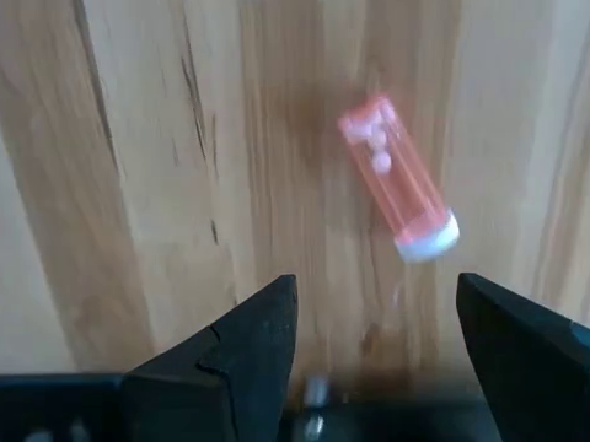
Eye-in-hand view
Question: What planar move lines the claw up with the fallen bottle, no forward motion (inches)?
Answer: 0.5 inches right and 0.5 inches up

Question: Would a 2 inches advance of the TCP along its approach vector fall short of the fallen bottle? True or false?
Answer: True

